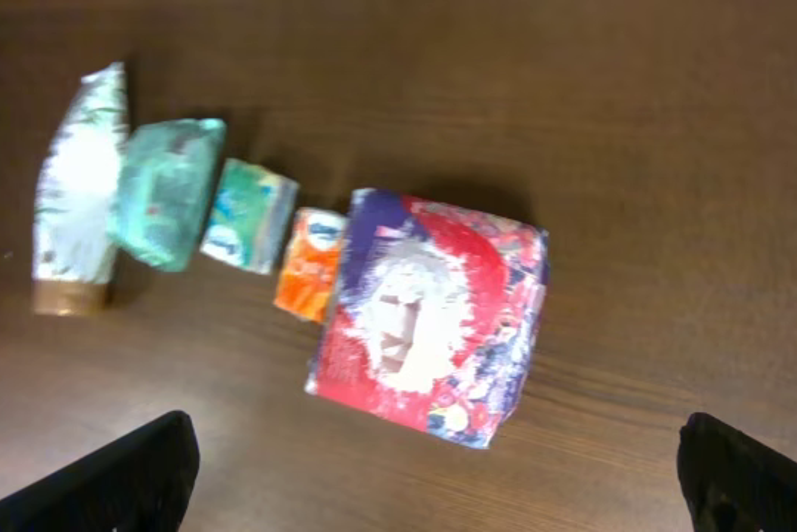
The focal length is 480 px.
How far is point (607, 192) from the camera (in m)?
0.300
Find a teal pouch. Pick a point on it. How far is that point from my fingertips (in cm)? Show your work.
Where the fingertips would meet: at (430, 440), depth: about 9.5 cm
Teal pouch: at (155, 223), depth: about 35.3 cm
Ahead = object depth - fingertip depth = 35.3 - 9.5 = 25.8 cm
Right of the fingertips: about -20.4 cm
Down from the fingertips: about -6.5 cm
Distance = sqrt(ahead^2 + right^2 + down^2) = sqrt(25.8^2 + (-20.4)^2 + (-6.5)^2) = 33.5 cm
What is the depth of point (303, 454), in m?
0.354
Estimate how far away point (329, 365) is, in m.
0.288
